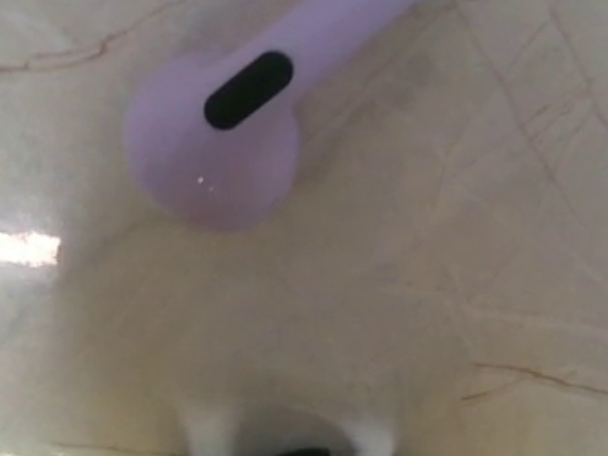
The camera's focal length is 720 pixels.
> Say which is more distant from the camera: the point at (141, 238) or the point at (213, 114).
The point at (141, 238) is deeper.
> Give me the range from the camera to the point at (605, 253). [mm]
76 millimetres from the camera.
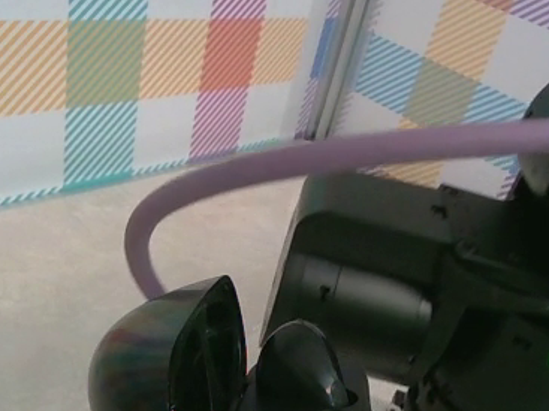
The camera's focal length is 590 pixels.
> Say which is more distant from the camera: the point at (216, 62) or the point at (338, 21).
The point at (338, 21) is deeper.
> Give me the range from the camera to the point at (265, 144). [mm]
883 millimetres from the camera.
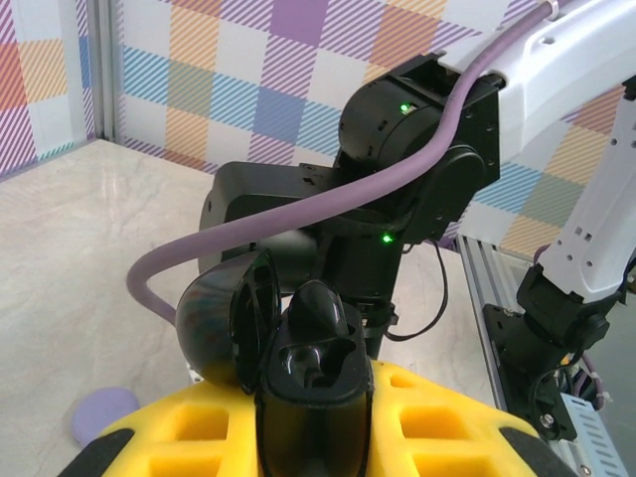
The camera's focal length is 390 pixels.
> Say which is more distant from the camera: the point at (49, 307) or the point at (207, 187).
The point at (207, 187) is deeper.
> Give me the range from the camera to the point at (467, 365). [mm]
477 millimetres from the camera.
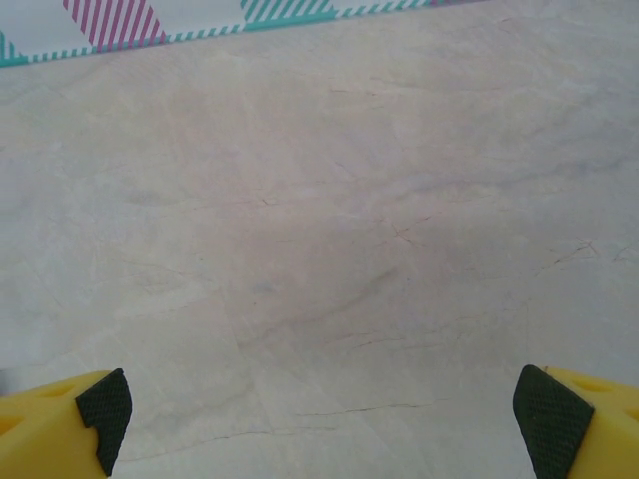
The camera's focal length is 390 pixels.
> Say which is more distant from the camera: the point at (314, 428) or the point at (146, 210).
The point at (146, 210) is deeper.
> Give me the range from the camera to the point at (536, 292). [mm]
199 millimetres from the camera.
